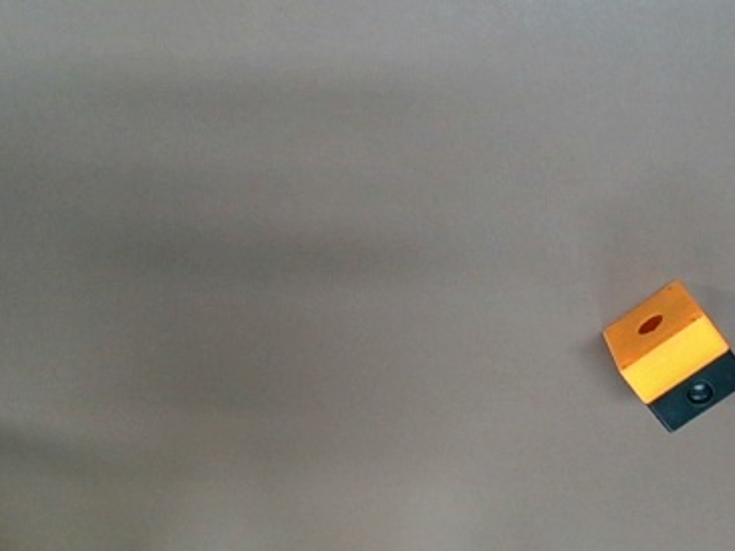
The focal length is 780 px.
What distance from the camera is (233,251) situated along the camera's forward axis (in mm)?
612

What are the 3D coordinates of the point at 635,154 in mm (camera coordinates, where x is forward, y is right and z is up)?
(554, 195, 88)

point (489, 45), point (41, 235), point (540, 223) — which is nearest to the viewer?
point (489, 45)

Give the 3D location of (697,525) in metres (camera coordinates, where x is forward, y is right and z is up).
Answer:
(0.651, 0.289, -0.219)

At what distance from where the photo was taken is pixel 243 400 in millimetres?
655

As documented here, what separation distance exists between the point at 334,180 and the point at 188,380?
0.685 feet

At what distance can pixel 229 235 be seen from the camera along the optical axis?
60.9 cm

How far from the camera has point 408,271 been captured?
60.3cm

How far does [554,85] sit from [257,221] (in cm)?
24.0

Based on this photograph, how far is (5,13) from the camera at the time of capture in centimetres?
57.3

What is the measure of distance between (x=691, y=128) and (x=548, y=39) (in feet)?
0.401

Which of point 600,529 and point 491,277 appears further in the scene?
point 600,529

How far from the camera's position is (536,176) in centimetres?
56.8

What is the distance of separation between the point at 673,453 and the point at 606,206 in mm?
224

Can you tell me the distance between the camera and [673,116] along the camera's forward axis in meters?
0.541

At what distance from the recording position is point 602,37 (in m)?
0.530

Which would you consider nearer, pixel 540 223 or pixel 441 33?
pixel 441 33

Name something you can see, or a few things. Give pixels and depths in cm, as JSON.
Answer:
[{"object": "orange block", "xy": [675, 354], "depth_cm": 52.4}]
